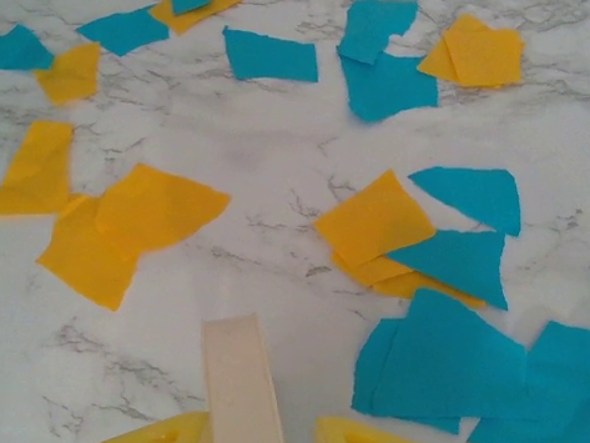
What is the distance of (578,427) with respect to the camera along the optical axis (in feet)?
0.791

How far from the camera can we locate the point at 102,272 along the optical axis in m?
0.280

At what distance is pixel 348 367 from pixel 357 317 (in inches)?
1.09

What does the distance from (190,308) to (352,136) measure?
0.151 meters

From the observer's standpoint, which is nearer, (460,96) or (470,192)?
(470,192)

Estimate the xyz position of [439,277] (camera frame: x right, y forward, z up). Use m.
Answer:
(0.080, 0.276, -0.031)

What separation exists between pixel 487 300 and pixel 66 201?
25.7 centimetres

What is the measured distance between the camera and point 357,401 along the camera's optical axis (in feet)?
0.810

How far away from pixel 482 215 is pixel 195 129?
0.189m

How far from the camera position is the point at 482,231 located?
0.292 metres

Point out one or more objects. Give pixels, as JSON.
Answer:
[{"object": "cream brush handle", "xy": [248, 419]}]

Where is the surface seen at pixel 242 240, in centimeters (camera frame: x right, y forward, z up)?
(-3.1, 29.0, -1.1)

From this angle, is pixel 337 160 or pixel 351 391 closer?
pixel 351 391

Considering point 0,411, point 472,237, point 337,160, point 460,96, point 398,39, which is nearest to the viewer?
point 0,411

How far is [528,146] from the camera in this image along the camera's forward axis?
32.0cm

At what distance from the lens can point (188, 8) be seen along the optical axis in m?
0.381

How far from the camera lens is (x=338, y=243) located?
11.29 inches

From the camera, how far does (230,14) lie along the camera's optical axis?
0.379 m
